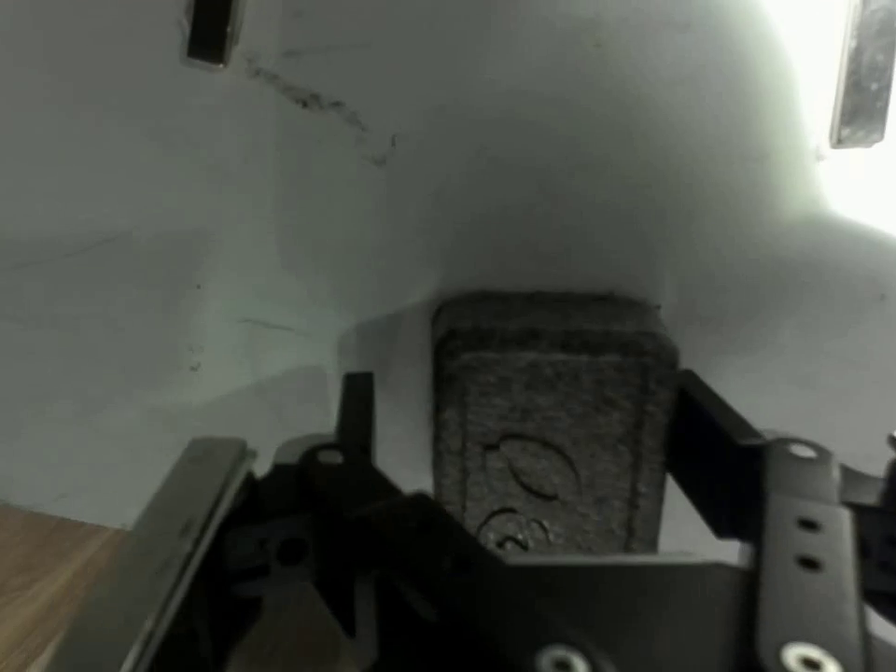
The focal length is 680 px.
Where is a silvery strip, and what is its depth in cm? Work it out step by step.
Location: (867, 78)
Edges: (838, 70), (893, 78)
Size in the image = √((893 − 838)² + (78 − 70)²) = 56 px
True size ≈ 1.1 cm
Depth = focal length × true size ÷ size in the image = 680 × 1.1 ÷ 56 = 13.4 cm
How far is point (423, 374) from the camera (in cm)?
17.2
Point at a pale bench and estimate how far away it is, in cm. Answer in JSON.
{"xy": [130, 186], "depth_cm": 17.1}
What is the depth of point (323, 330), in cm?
17.3
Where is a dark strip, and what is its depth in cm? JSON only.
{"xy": [212, 34], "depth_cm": 15.8}
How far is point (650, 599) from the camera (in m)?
0.089
